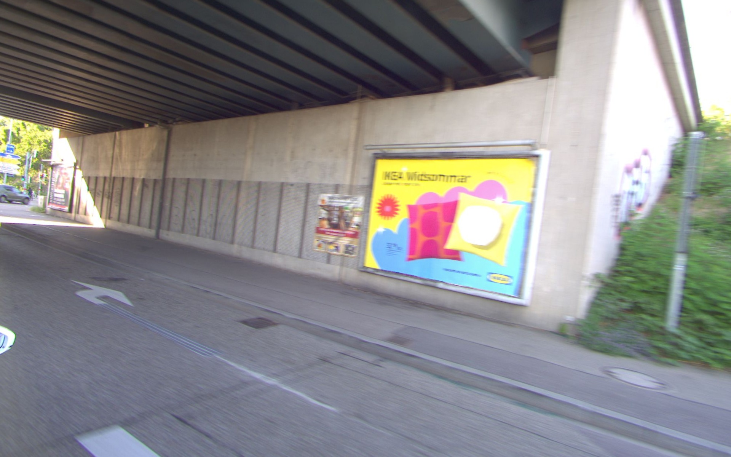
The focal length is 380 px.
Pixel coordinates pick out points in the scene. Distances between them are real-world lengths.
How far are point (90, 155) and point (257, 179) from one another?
1419cm

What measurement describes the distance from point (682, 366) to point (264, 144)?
10912mm

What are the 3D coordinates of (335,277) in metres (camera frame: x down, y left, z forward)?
(0.95, 0.82, 9.68)

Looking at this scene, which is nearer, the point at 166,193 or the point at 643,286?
the point at 643,286

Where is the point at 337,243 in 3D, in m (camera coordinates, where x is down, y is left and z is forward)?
(0.11, 0.76, 9.59)

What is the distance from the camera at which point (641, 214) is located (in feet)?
30.7

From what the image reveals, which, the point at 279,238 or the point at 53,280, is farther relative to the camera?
the point at 279,238

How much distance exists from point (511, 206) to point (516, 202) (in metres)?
0.13

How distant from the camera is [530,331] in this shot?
6.57 metres

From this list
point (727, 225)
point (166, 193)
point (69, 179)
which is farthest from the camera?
point (69, 179)

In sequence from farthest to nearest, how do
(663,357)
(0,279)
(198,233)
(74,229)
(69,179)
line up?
(69,179)
(74,229)
(198,233)
(0,279)
(663,357)

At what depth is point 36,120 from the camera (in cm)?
2114

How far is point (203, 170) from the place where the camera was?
44.4ft

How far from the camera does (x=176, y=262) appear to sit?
395 inches

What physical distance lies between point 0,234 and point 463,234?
15996 millimetres

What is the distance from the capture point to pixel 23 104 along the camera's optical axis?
1706cm

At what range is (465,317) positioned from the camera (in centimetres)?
714

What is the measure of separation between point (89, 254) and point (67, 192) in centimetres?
1554

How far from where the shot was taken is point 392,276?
848 cm

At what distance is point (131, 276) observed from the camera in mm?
8446

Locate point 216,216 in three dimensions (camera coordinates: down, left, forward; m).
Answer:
(-0.73, 5.14, 12.84)

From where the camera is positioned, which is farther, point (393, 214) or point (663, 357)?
point (393, 214)

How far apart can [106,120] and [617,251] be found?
21820mm
